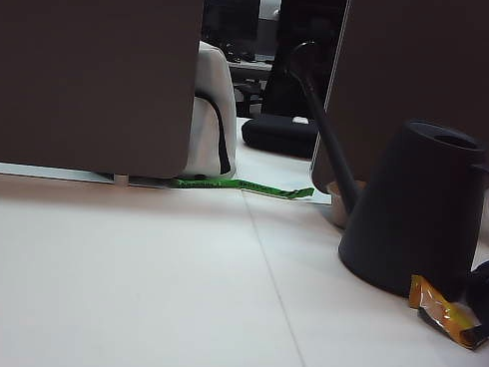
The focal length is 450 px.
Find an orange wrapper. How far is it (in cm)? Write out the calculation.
Pixel: (444, 311)
Edge pixels: (435, 328), (453, 302)
Size in the image = √((453 − 435)² + (328 − 302)²) = 32 px
True size ≈ 3.2 cm
Depth = focal length × true size / size in the image = 450 × 3.2 / 32 = 45.0 cm
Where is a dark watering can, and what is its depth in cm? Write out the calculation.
Pixel: (419, 220)
Edge pixels: (341, 259), (423, 121)
Size in the image = √((423 − 341)² + (259 − 121)²) = 161 px
True size ≈ 18.5 cm
Depth = focal length × true size / size in the image = 450 × 18.5 / 161 = 51.7 cm
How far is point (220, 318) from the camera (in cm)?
42.7
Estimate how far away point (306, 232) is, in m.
0.644
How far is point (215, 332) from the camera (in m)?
0.407
